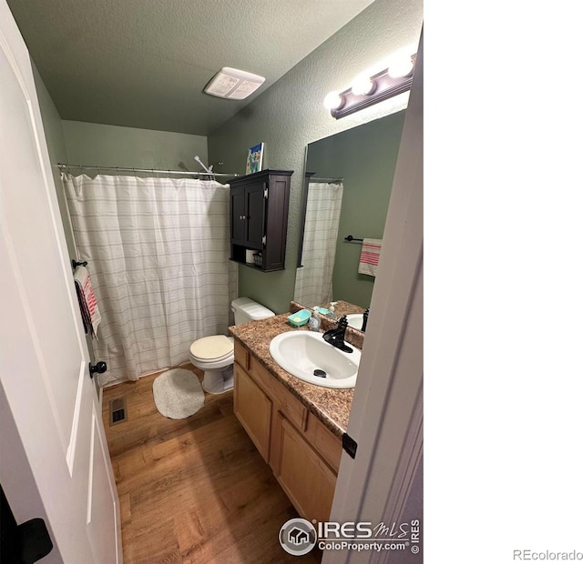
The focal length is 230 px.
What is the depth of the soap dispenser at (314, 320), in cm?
141.9
